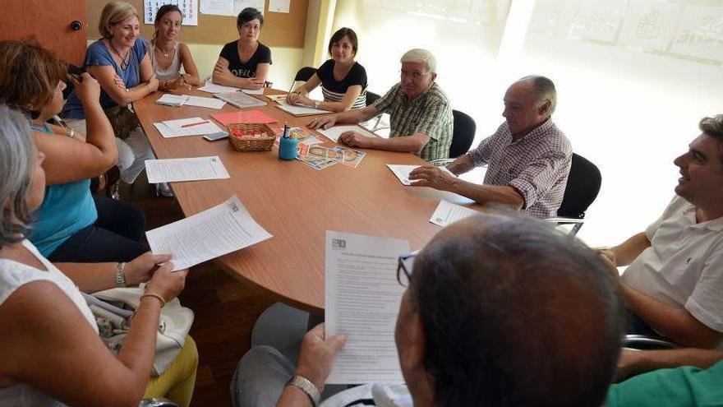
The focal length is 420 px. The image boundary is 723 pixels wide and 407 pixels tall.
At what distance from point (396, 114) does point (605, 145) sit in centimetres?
129

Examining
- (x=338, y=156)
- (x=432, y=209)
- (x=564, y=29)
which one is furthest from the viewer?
(x=564, y=29)

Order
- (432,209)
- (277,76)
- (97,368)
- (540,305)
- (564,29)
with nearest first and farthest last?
(540,305) → (97,368) → (432,209) → (564,29) → (277,76)

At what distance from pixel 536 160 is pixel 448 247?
1527 millimetres

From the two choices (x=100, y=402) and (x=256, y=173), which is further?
(x=256, y=173)

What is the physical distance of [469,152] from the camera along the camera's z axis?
2.44m

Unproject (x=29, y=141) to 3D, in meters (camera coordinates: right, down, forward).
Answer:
(-0.68, -0.13, 0.85)

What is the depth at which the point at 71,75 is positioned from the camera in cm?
171

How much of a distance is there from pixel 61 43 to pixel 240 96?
193 cm

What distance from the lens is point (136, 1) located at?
3803mm

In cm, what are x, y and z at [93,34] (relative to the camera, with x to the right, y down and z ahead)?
(-245, -154, 380)

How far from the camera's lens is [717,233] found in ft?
4.27

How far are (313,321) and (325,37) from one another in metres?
3.87

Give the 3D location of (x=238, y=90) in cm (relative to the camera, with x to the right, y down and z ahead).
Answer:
(-94, -87, 318)

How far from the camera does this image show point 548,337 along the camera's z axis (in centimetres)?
44

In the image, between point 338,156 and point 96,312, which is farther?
point 338,156

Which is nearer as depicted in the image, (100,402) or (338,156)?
(100,402)

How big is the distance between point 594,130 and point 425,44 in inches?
65.3

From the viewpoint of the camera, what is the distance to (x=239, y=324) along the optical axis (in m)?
2.07

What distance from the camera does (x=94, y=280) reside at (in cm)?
121

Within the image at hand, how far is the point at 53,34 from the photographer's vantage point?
11.5 feet

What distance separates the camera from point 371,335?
0.92 meters

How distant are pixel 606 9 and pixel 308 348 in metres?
2.56
